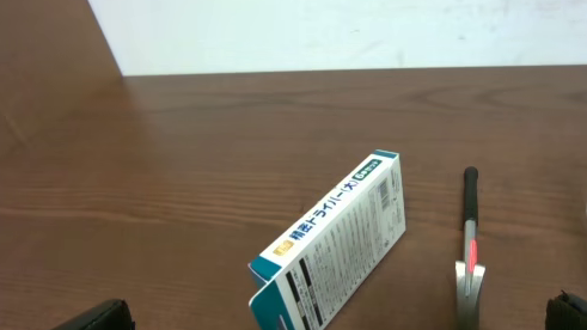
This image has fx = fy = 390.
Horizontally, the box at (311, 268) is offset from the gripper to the left.
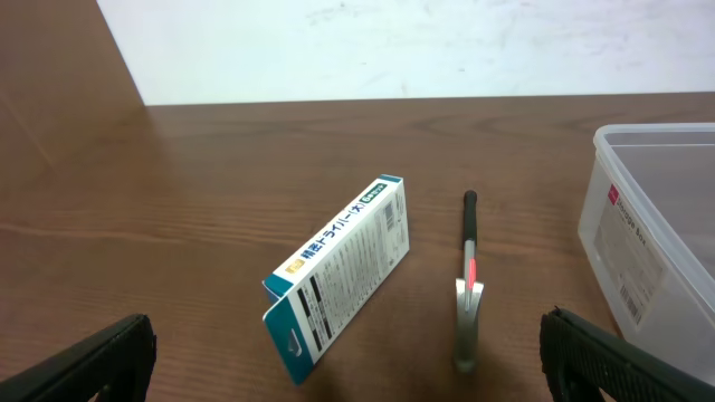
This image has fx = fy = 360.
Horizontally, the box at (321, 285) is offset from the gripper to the left.
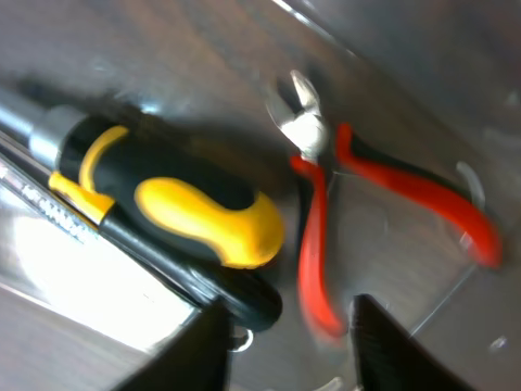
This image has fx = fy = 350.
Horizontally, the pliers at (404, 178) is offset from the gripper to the right.
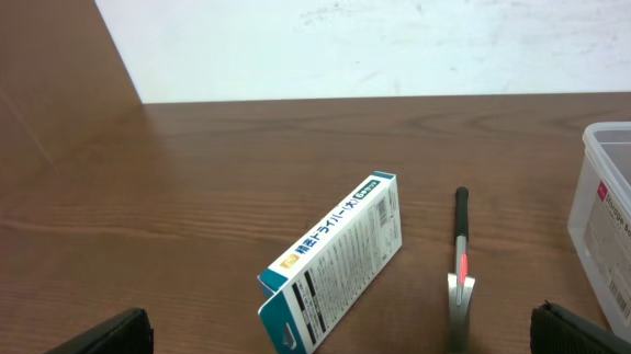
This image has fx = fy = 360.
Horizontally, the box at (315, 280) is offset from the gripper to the left.
